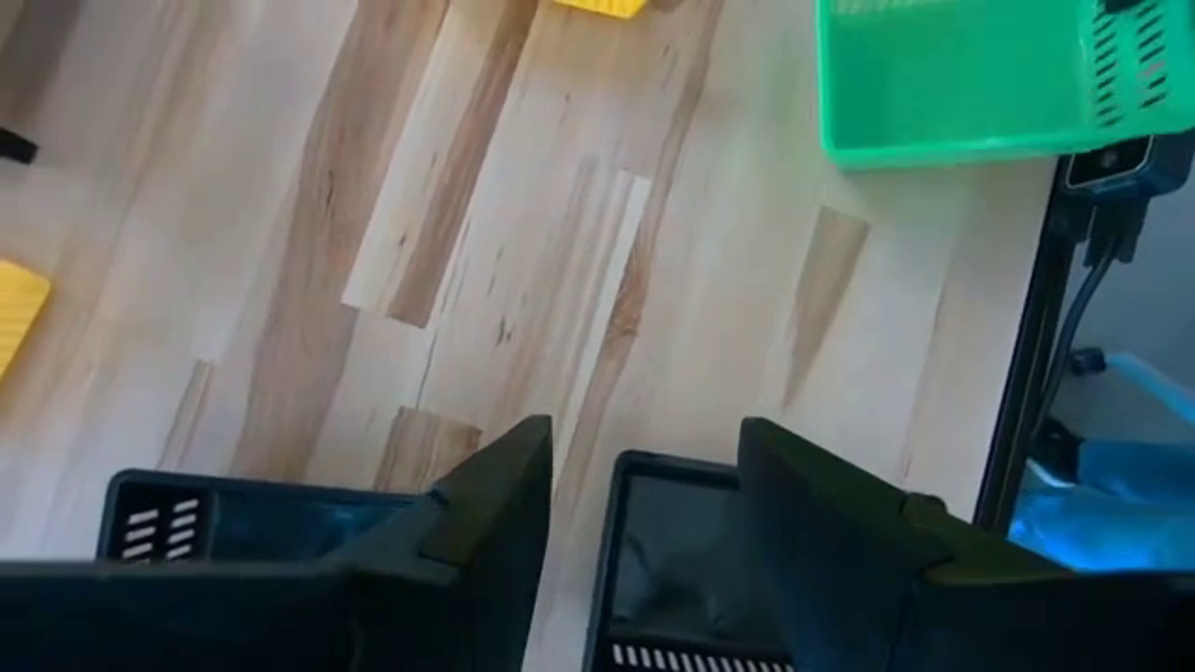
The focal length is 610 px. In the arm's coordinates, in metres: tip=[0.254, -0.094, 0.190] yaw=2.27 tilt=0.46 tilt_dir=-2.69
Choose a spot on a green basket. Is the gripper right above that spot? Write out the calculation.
Green basket: pixel (960, 81)
Where the gripper would land: (576, 417)
Error right in the image ≈ 0.226 m
Error up in the image ≈ 0.194 m
Image right, in the arm's axes = (cos(yaw), sin(yaw)) = (cos(2.27), sin(2.27)) = (-0.644, 0.765)
Image up, in the arm's axes = (-sin(yaw), cos(yaw)) = (-0.765, -0.644)
Move = error right × image right + error up × image up = 0.226 × (-0.644, 0.765) + 0.194 × (-0.765, -0.644) = (-0.294, 0.048) m
Target = tip + move = (0.254, -0.094) + (-0.294, 0.048) = (-0.040, -0.046) m
Distance to move = √((-0.294)² + 0.048²) = 0.298 m
Lined up (within 0.02 m)? 0.298 ≥ 0.02, so no
